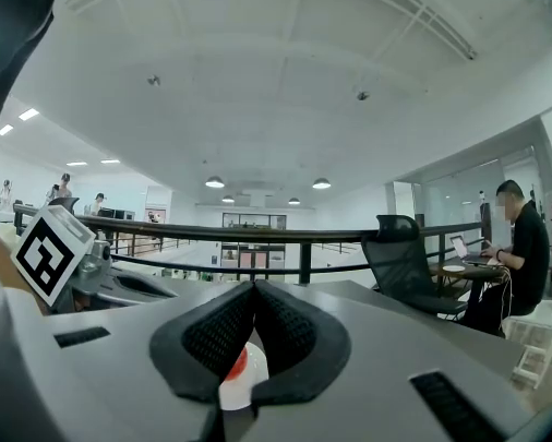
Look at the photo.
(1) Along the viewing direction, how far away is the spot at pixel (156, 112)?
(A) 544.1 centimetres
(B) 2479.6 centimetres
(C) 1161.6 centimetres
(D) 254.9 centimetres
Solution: D
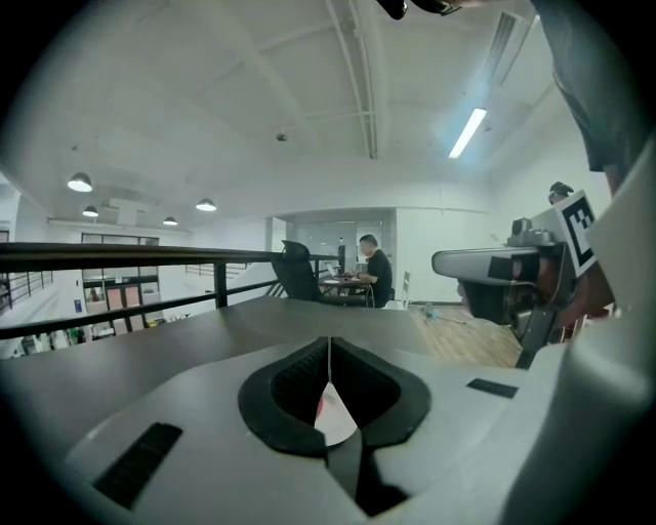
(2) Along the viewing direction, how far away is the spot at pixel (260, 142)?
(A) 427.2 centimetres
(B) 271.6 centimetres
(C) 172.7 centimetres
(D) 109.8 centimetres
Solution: B
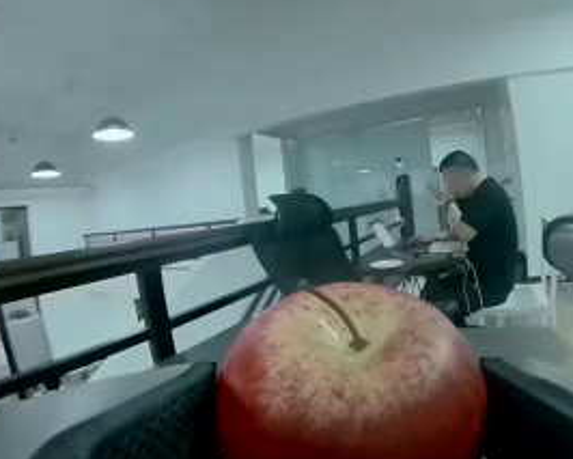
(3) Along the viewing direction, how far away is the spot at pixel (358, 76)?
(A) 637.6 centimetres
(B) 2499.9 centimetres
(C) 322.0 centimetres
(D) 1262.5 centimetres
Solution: C
